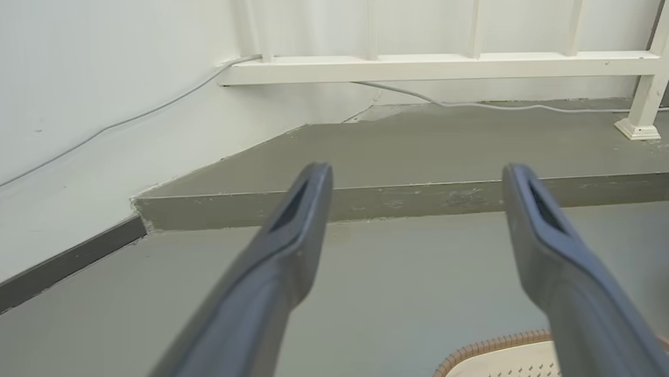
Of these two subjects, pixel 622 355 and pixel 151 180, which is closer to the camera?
pixel 622 355

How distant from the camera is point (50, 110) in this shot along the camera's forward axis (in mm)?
628

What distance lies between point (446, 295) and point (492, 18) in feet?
2.090

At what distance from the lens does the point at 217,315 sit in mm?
72

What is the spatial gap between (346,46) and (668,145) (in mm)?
719

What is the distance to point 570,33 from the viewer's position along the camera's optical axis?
0.717 metres

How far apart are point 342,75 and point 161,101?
301 millimetres

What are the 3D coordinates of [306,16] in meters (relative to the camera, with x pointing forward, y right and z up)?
(0.842, -0.055, 0.343)

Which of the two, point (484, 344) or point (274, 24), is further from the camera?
point (274, 24)

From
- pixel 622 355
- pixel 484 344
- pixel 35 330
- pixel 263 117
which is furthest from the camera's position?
pixel 263 117

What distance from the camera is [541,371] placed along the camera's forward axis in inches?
17.81

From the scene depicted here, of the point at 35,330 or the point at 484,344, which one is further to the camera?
the point at 35,330

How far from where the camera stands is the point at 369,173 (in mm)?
794

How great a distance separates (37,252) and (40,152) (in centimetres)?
16.1

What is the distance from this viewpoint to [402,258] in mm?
716

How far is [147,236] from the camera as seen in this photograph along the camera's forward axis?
81.8 cm

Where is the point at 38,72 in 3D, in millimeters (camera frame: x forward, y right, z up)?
(598, -385, 153)

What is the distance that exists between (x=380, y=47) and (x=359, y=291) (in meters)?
0.567

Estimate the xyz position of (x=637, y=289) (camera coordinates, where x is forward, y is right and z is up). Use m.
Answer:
(0.609, 0.467, -0.161)

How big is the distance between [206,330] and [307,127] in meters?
0.895

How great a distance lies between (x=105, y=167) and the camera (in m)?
0.716

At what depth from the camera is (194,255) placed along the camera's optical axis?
0.769 metres

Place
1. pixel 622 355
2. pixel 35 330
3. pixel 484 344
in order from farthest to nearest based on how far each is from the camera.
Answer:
pixel 35 330, pixel 484 344, pixel 622 355
